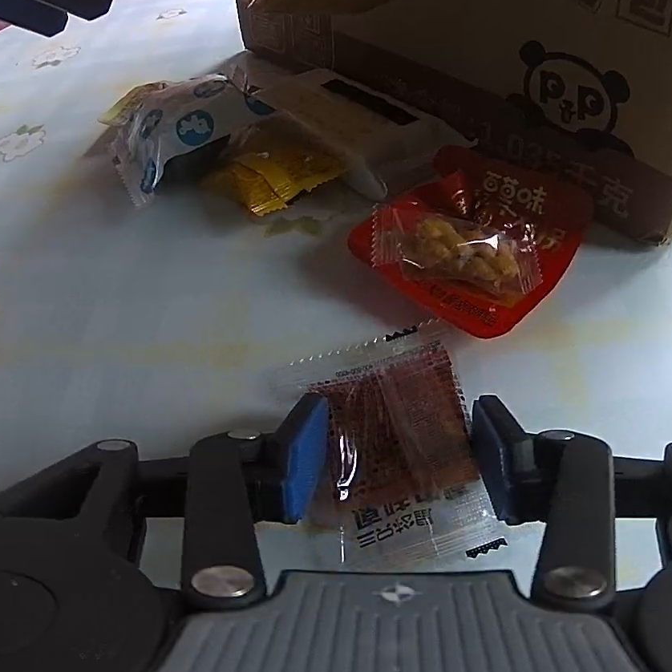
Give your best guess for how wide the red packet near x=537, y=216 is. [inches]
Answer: 2.4
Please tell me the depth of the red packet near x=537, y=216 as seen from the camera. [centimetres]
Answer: 22.0
